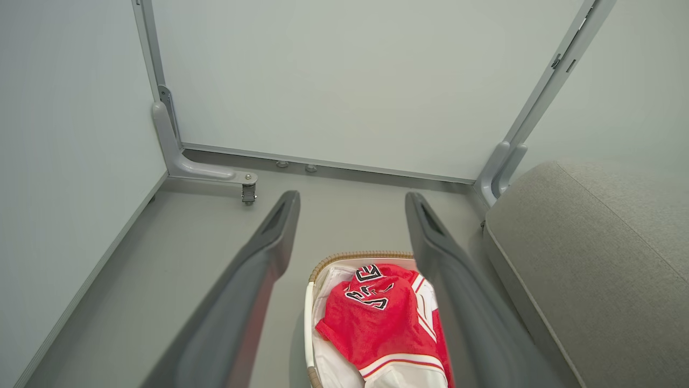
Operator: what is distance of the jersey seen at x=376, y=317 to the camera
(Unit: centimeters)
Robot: About 40.4 centimeters.
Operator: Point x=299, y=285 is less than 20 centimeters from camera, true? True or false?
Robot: false
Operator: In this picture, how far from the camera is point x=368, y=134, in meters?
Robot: I'd estimate 0.758 meters.
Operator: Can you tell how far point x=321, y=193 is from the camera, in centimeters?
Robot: It's about 80.4 centimeters away.
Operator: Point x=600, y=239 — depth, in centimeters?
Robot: Close to 41.4 centimeters.
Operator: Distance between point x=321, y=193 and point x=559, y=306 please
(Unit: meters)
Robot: It comes to 0.609 meters.
